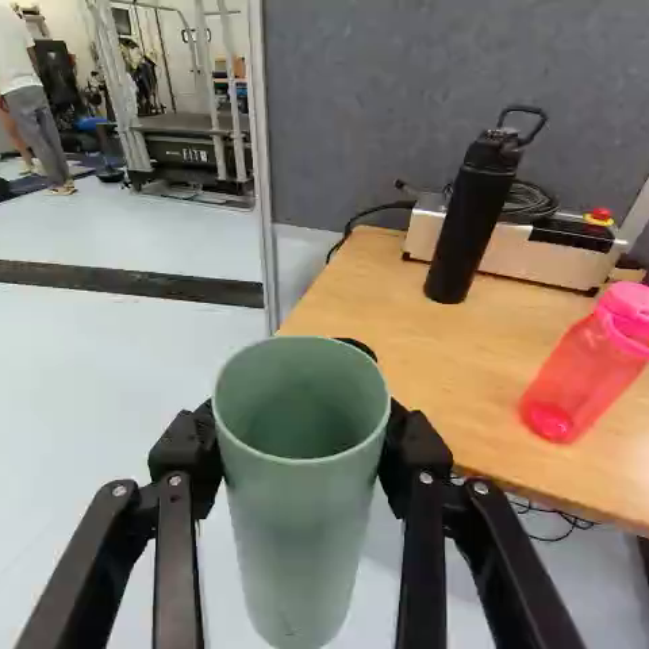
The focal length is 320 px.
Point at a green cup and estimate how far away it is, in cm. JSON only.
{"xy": [300, 404], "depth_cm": 18.4}
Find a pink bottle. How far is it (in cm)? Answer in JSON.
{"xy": [607, 348], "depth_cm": 26.8}
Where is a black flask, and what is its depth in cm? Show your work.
Location: (487, 172)
Endpoints: (453, 189), (500, 210)
Span in the image = √((500 − 453)² + (210 − 189)²) = 51 px
Real span ≈ 7.1 cm
Distance from the camera = focal length × real span / span in the image = 320 × 7.1 / 51 = 44.5 cm
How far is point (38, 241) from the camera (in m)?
2.413
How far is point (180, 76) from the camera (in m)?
5.903
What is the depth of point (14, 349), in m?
1.484
